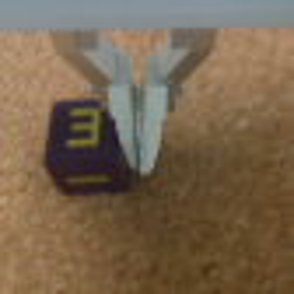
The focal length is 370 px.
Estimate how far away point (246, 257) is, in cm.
16.4
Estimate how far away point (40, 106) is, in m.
0.219
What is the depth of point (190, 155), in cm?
19.4
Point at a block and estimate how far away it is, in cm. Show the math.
Location: (85, 152)
Edge pixels: (45, 149), (115, 144)
Size in pixels = √((115 − 45)² + (149 − 144)²) = 70 px
True size ≈ 3.1 cm
Depth = focal length × true size / size in pixels = 370 × 3.1 / 70 = 16.4 cm
